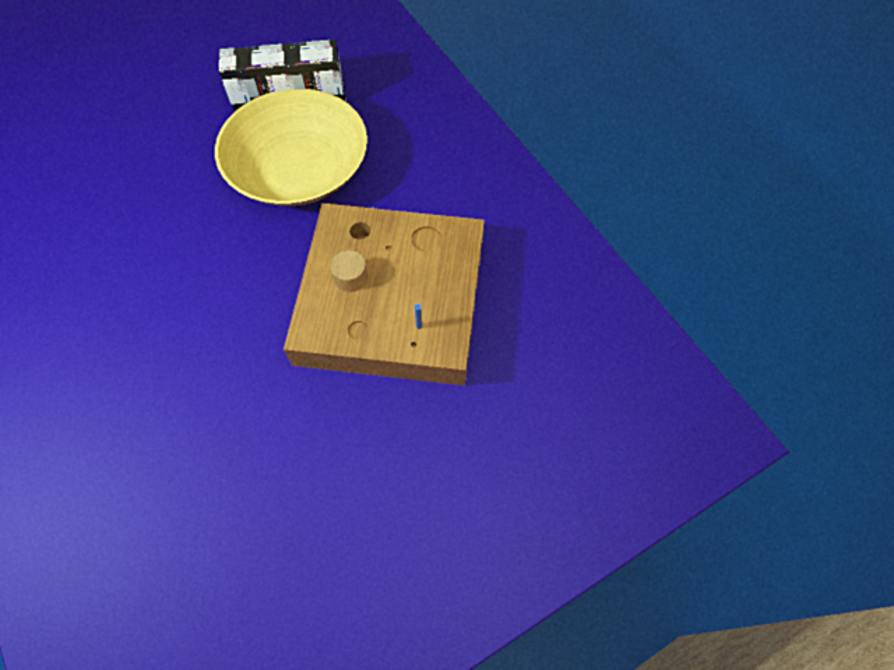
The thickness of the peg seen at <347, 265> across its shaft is 1.4 inches.
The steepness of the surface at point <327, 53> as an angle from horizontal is 0 degrees.
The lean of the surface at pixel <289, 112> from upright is 40 degrees.
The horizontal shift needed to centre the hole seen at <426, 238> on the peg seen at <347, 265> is 3.6 inches.
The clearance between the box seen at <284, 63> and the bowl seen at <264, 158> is 0.2 inches.
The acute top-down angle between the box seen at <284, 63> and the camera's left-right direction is 7 degrees.
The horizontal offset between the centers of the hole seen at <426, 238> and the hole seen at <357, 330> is 5.1 inches.
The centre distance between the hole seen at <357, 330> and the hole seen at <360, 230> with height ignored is 4.7 inches.
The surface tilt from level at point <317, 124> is 41 degrees.
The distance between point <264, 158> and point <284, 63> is 4.4 inches.
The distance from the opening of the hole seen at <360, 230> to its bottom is 1.0 inches.
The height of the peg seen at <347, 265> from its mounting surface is 1.0 inches.
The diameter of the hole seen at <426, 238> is 1.3 inches.
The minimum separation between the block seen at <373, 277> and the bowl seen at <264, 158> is 0.3 inches.
